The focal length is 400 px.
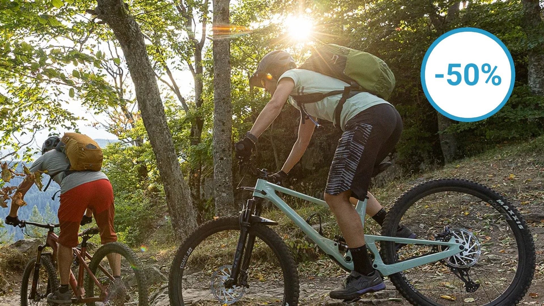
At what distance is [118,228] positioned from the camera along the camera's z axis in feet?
67.2

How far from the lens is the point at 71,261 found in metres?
4.39

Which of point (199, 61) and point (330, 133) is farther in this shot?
point (199, 61)

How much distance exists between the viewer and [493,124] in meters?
11.6

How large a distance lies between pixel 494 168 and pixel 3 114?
8.86 metres

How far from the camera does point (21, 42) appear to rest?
4.88 m

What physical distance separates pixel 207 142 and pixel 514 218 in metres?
13.3

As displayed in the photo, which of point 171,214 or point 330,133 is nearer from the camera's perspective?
point 171,214

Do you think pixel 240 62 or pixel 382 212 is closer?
pixel 382 212

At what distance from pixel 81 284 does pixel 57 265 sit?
1.34 ft

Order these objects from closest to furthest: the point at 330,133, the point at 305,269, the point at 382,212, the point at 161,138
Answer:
the point at 382,212, the point at 305,269, the point at 161,138, the point at 330,133

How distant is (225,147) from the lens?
10844 mm

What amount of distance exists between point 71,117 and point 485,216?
10.8 metres

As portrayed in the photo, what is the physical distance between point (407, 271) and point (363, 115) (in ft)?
4.68

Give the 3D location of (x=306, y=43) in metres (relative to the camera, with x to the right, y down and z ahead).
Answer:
(1.14, -3.64, 13.28)

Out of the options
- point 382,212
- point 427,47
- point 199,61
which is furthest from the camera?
point 199,61

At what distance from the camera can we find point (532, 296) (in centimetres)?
346

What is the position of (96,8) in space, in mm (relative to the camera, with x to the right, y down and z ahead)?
(-3430, -2836, 7844)

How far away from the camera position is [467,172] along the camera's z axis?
8812 mm

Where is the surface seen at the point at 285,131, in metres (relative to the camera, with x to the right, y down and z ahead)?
(0.50, -0.84, 15.30)

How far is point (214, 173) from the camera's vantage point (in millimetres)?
11000

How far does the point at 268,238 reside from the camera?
3.12m

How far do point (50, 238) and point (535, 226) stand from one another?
634cm
